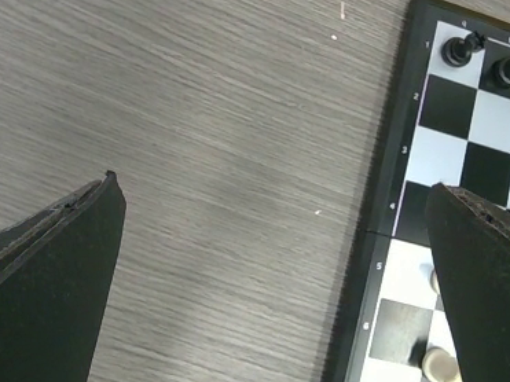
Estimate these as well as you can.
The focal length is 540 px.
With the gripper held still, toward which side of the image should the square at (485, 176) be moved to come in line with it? left
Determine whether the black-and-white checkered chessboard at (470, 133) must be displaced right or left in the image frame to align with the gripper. left
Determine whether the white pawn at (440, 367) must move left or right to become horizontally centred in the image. left
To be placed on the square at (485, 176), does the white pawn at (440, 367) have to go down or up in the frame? up
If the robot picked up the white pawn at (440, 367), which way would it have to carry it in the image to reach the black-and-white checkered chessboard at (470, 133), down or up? up
